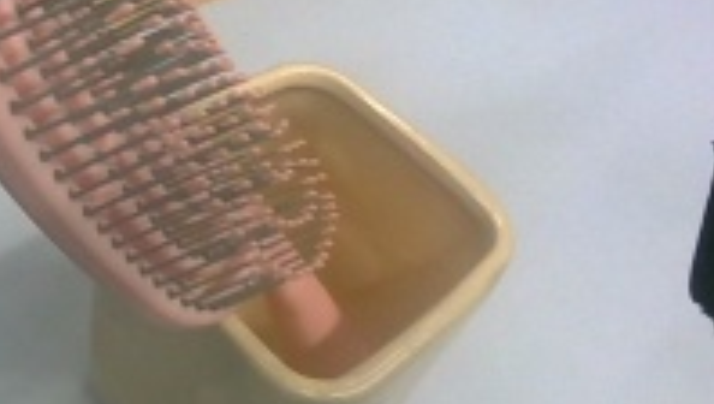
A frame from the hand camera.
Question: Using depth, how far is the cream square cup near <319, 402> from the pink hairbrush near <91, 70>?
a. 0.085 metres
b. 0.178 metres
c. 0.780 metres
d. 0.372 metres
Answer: a

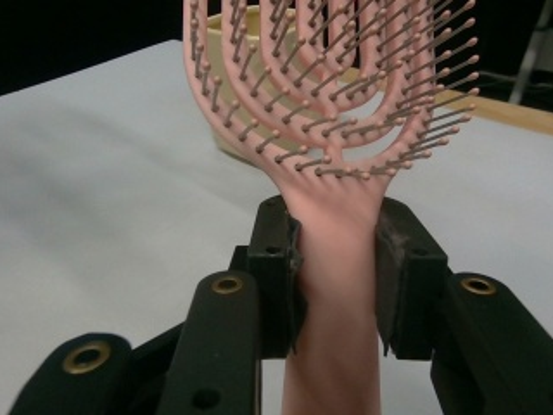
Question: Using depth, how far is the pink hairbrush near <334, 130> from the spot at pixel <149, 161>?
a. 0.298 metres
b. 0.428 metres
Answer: a

